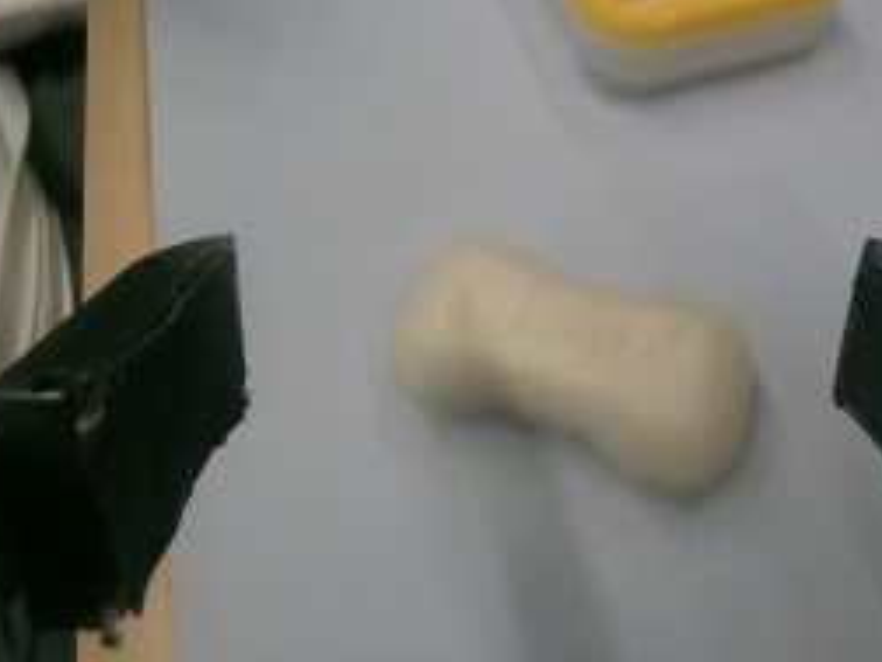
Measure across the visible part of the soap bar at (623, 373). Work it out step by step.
True span ≈ 9.2 cm
Edge pixels: (410, 295), (751, 421)
Apparent span = √((751 − 410)² + (421 − 295)²) = 364 px
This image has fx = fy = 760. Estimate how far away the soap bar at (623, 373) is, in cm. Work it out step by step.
Depth = focal length × true span / apparent span = 760 × 9.2 / 364 = 19.2 cm
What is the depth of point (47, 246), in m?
0.293
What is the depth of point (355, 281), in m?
0.240
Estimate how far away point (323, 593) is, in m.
0.192
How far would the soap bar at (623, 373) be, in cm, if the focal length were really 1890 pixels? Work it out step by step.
Depth = focal length × true span / apparent span = 1890 × 9.2 / 364 = 47.8 cm
